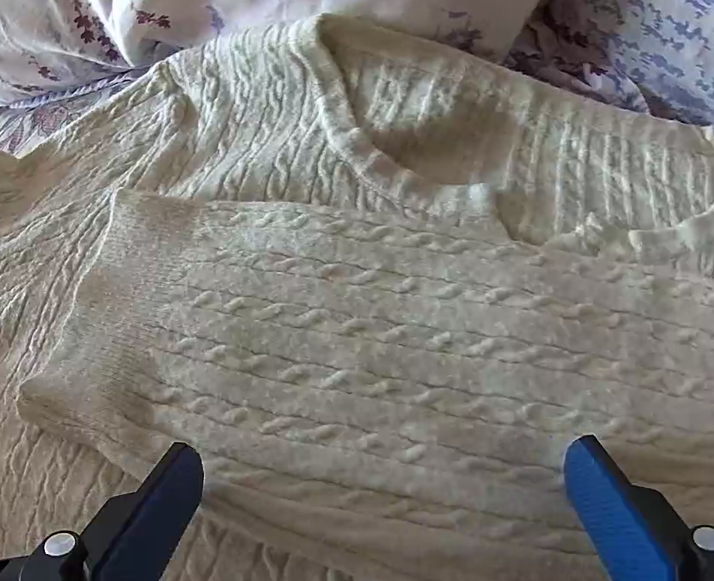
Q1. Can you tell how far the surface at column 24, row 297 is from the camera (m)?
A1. ~0.160 m

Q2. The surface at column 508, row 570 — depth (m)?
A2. ~0.100 m

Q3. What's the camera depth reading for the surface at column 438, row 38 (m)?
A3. ~0.163 m

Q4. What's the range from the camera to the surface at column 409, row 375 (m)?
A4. ~0.131 m

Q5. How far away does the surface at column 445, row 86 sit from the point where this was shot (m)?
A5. ~0.169 m

